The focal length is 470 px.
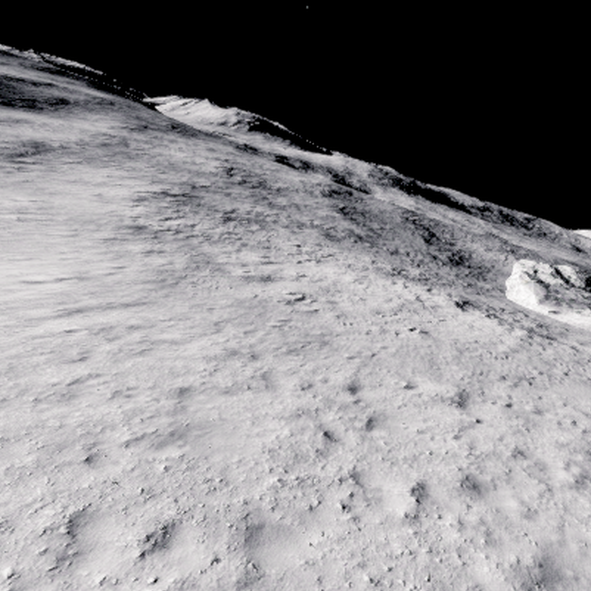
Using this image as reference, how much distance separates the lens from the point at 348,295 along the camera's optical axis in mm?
25113

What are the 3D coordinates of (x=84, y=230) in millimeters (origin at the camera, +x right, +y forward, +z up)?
(-13445, 30731, 4306)

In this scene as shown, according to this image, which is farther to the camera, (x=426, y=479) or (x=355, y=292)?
(x=355, y=292)

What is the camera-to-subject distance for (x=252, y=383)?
37.0ft

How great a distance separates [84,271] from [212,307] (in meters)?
6.81

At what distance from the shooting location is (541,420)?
39.6 feet

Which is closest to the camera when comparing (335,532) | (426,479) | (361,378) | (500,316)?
(335,532)

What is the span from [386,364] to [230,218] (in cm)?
3618

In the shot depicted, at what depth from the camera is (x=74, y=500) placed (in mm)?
6804

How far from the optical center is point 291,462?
8.37 m

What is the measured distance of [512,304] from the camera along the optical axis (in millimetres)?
43063

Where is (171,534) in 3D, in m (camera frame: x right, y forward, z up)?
(-1.52, 6.40, -2.92)

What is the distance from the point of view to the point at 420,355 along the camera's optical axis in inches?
631

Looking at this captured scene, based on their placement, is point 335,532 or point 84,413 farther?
point 84,413

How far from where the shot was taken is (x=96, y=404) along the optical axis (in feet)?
30.6

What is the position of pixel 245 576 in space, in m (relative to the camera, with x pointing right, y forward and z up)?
(-0.55, 5.90, -3.17)

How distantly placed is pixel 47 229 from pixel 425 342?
23.9m

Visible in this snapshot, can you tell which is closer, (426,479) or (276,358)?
(426,479)

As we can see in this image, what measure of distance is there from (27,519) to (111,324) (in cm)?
804

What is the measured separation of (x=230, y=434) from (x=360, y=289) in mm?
19834

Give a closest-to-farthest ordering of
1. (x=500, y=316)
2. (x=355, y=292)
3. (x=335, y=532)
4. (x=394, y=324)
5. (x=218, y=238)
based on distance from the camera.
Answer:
(x=335, y=532) < (x=394, y=324) < (x=355, y=292) < (x=500, y=316) < (x=218, y=238)

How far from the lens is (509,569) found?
6.64 meters

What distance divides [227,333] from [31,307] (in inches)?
235
